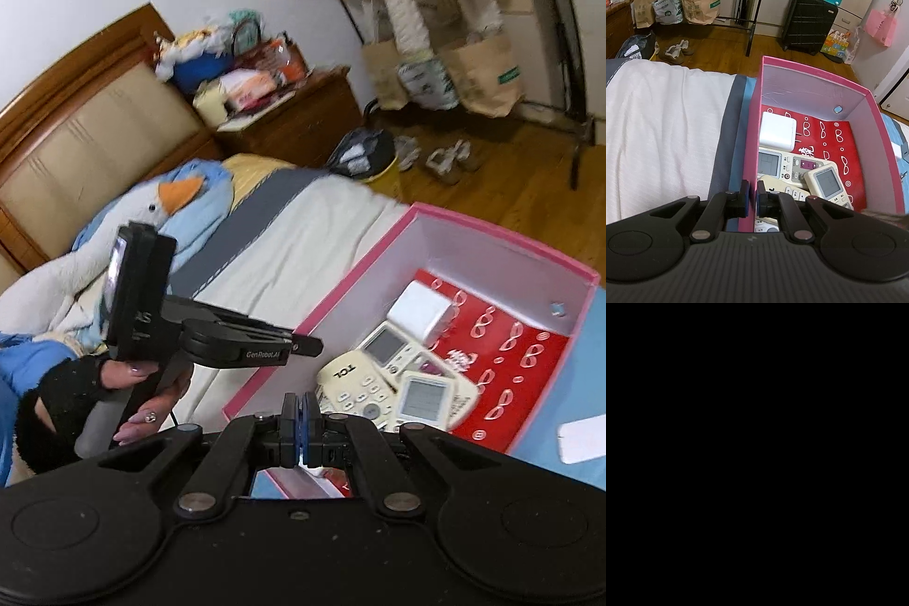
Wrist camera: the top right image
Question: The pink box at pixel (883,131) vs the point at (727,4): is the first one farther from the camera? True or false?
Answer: False

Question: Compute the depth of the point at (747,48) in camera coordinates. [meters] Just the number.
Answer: 1.06

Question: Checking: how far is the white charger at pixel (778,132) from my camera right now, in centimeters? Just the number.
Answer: 26

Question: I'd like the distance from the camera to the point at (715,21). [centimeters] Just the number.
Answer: 117

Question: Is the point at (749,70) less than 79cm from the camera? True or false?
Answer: False

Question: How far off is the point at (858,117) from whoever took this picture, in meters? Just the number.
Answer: 0.30

